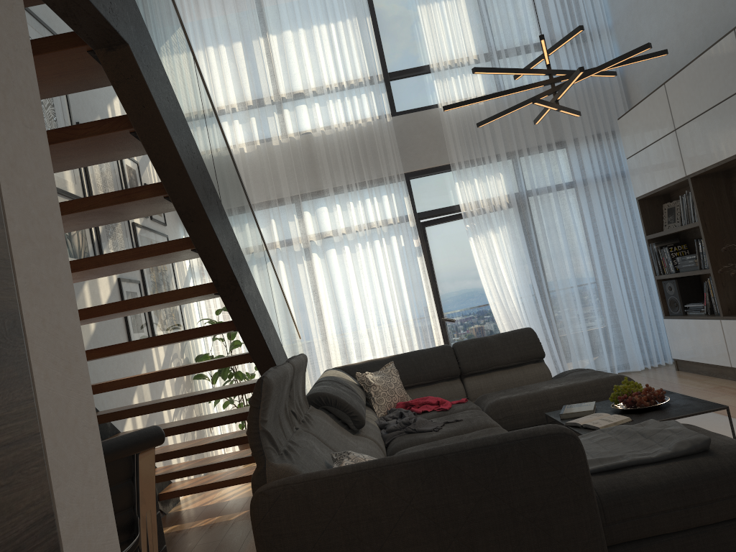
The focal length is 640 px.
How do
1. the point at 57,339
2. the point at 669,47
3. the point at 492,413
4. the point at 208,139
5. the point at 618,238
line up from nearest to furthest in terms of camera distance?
the point at 57,339 < the point at 208,139 < the point at 492,413 < the point at 669,47 < the point at 618,238

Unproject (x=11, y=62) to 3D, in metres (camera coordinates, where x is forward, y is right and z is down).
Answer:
(0.76, -0.43, -0.26)

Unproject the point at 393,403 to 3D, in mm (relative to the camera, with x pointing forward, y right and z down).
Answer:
(4463, 179, 893)

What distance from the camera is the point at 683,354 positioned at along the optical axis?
19.1 feet

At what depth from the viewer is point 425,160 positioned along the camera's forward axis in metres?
6.69

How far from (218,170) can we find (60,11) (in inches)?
56.3

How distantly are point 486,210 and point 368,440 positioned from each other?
3.71 m

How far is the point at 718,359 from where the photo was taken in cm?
525

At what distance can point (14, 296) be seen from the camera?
0.67 metres

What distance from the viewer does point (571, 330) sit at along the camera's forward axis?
6.49 meters

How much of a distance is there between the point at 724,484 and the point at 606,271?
4678 millimetres

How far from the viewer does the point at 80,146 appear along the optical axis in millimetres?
2156

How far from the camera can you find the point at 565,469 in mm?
1959

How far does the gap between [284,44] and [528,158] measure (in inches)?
111

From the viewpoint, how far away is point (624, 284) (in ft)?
21.5

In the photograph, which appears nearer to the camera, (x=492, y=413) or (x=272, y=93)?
(x=492, y=413)

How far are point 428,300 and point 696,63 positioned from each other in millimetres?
3084

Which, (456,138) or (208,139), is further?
(456,138)

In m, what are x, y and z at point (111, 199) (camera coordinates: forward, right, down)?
(2.32, -0.94, -0.28)

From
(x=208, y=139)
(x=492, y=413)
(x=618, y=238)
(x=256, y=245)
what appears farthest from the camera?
(x=618, y=238)

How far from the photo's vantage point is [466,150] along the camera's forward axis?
6507 millimetres

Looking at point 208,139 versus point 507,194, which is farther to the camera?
point 507,194

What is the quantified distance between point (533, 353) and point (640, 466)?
2.58 meters
